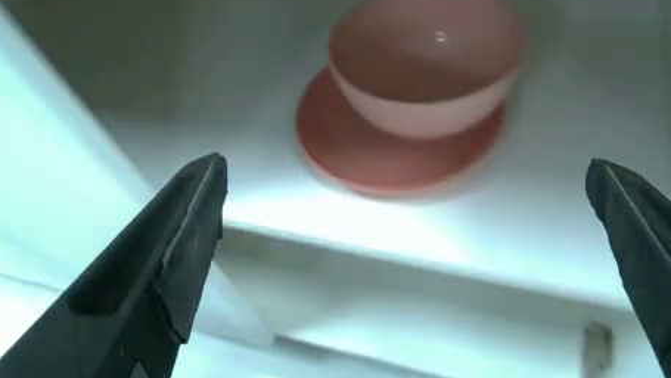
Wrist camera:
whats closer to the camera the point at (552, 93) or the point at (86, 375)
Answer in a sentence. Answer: Of the point at (552, 93) and the point at (86, 375), the shallower in depth is the point at (86, 375).
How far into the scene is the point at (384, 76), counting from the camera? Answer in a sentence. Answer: The camera sees the point at (384, 76) at a depth of 41.9 centimeters.
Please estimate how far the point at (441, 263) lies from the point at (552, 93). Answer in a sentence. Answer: The point at (441, 263) and the point at (552, 93) sit about 20.0 centimeters from each other.
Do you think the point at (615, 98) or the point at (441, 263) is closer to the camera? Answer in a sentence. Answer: In the comparison between the point at (615, 98) and the point at (441, 263), the closer to the camera is the point at (441, 263).
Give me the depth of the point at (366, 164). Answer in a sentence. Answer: The camera is separated from the point at (366, 164) by 39.3 centimeters.
